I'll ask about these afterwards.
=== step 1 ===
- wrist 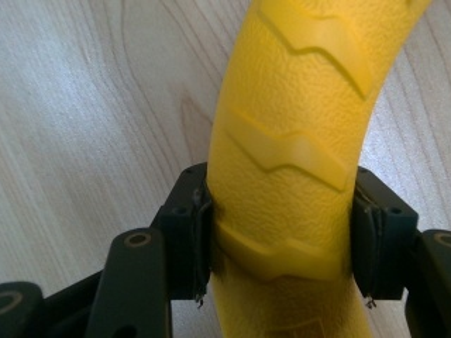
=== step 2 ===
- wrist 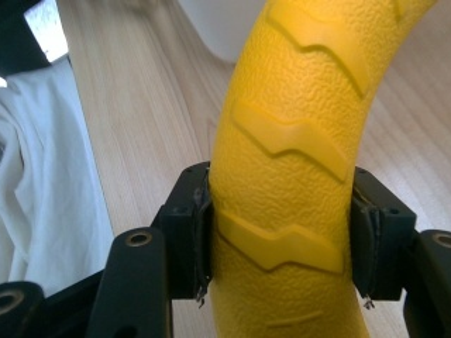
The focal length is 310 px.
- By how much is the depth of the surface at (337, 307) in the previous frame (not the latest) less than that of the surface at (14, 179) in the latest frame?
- 265 mm
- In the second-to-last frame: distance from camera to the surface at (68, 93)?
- 116 mm
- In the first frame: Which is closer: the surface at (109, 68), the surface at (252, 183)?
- The surface at (252, 183)
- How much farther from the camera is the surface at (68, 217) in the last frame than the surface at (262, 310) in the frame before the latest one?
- 247 mm
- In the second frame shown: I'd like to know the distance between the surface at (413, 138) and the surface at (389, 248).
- 146 mm
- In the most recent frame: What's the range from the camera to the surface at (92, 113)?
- 278 mm
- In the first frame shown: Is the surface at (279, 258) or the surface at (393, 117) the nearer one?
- The surface at (279, 258)
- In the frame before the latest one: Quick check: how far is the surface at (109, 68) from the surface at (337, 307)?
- 105 mm
